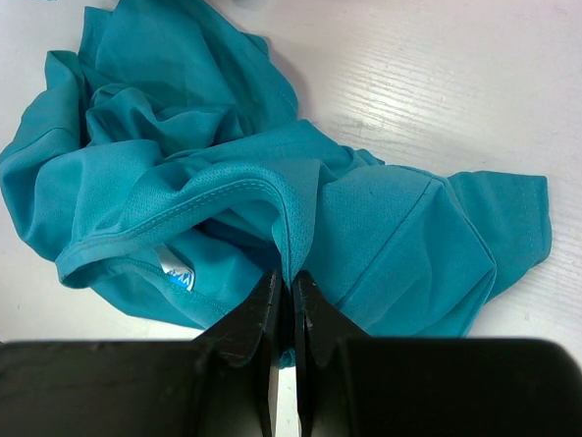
- Which sits in front relative to the camera, the t-shirt at (x=389, y=225) or the spot at pixel (x=522, y=151)? Use a full sentence.
- Comparing how far the t-shirt at (x=389, y=225) and the spot at pixel (x=522, y=151) are from the camera, the nearer is the t-shirt at (x=389, y=225).
- Which sits in front relative to the camera, the spot at pixel (x=262, y=190) or the spot at pixel (x=461, y=207)? Use a full sentence.
- Comparing how far the spot at pixel (x=262, y=190) and the spot at pixel (x=461, y=207) are from the camera, the nearer is the spot at pixel (x=262, y=190).
- Which sits in front relative to the camera, the spot at pixel (x=348, y=128) or the spot at pixel (x=541, y=319)? Use a full sentence.
- Comparing how far the spot at pixel (x=348, y=128) and the spot at pixel (x=541, y=319) are from the camera, the nearer is the spot at pixel (x=541, y=319).
- Which sits in front relative to the camera, the spot at pixel (x=17, y=320) or the spot at pixel (x=571, y=230)? Use a full sentence.
- Comparing how far the spot at pixel (x=17, y=320) and the spot at pixel (x=571, y=230) are from the camera, the nearer is the spot at pixel (x=571, y=230).
- The t-shirt at (x=389, y=225) and the spot at pixel (x=522, y=151): distance, in cm? Roughly is fine. Use a full sentence.
- Between the t-shirt at (x=389, y=225) and the spot at pixel (x=522, y=151), the distance is 12 centimetres.
- What is the direct line distance between the spot at pixel (x=17, y=320) and the spot at pixel (x=461, y=207), in cm? Roughly is fine. Use a full sentence.
- Measured point to point, the spot at pixel (x=17, y=320) and the spot at pixel (x=461, y=207) are 40 centimetres apart.
